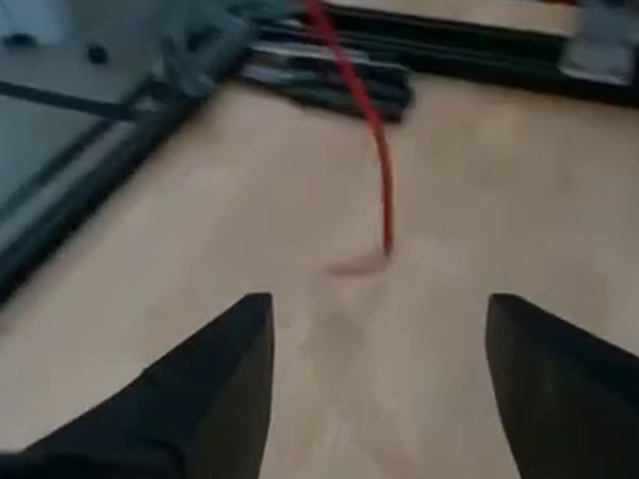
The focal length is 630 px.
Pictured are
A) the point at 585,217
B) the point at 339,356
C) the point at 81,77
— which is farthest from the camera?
the point at 81,77

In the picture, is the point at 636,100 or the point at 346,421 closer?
the point at 346,421

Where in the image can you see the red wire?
(385, 196)

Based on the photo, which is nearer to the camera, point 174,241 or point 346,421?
point 346,421

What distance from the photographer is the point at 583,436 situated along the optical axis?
2.95 inches

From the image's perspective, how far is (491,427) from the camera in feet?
1.027

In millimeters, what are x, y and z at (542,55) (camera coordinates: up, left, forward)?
(159, -193, 539)

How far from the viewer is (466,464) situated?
301 mm

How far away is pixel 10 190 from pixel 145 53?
0.758m

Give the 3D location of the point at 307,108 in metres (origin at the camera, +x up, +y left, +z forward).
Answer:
(0.110, 0.010, 0.529)

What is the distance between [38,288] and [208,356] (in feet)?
1.171

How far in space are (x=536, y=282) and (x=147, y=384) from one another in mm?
340

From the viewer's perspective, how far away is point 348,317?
36.8cm

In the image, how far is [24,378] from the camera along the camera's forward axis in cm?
35.0

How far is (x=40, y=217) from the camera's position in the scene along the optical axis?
416 mm

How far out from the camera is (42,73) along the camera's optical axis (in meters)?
2.154

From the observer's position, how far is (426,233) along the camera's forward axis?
0.414 metres

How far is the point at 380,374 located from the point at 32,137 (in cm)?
180.7
